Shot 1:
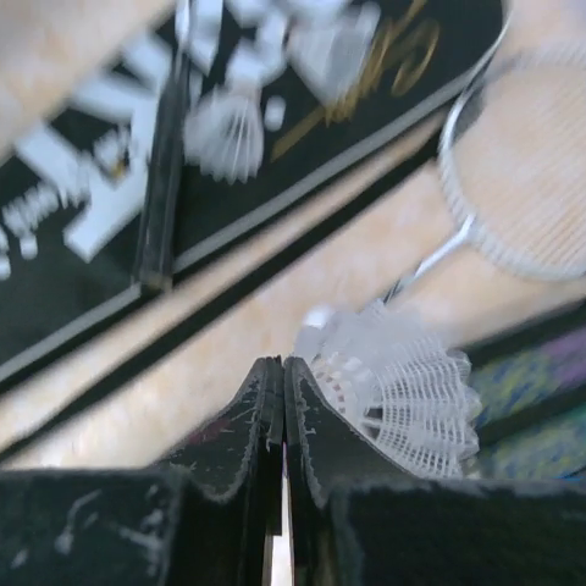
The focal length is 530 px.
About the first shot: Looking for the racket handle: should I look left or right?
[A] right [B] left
B
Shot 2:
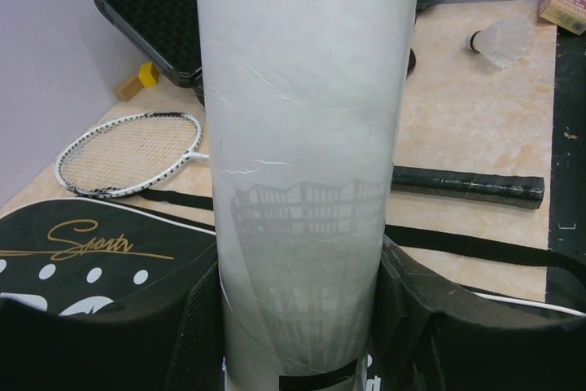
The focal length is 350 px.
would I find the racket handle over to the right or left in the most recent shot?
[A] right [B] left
A
